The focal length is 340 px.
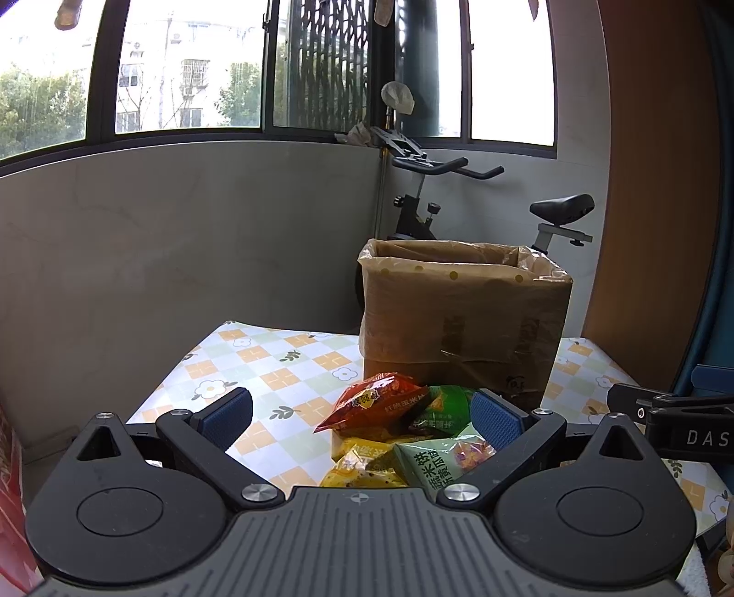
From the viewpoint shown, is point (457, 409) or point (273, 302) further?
point (273, 302)

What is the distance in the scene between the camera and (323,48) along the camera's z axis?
4.729ft

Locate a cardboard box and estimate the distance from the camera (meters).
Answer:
(464, 317), 0.380 meters

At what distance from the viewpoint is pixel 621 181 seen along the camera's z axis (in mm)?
564

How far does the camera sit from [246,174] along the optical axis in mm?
1169

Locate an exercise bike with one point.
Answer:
(414, 220)

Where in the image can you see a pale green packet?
[436, 461]

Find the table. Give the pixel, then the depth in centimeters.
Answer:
[257,372], 57.3 centimeters

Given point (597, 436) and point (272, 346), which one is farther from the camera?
point (272, 346)

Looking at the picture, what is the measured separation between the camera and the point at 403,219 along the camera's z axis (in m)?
1.369

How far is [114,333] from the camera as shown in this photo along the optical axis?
0.934 meters

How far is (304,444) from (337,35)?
198.8 cm

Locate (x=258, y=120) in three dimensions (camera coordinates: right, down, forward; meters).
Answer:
(-0.456, -0.806, 1.278)

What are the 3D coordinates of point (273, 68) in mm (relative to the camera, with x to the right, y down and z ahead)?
(-397, -1037, 1190)

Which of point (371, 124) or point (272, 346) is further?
point (371, 124)

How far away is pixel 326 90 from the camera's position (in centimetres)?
154.2

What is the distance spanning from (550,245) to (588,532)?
1.410m

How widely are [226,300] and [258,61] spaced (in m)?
1.051

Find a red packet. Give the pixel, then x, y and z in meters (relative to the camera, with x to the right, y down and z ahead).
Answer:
(371, 402), at (0.008, 0.102, 0.363)

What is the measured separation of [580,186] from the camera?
1.073 meters

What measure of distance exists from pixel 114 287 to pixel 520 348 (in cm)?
113.6

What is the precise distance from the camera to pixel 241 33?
1.049 meters
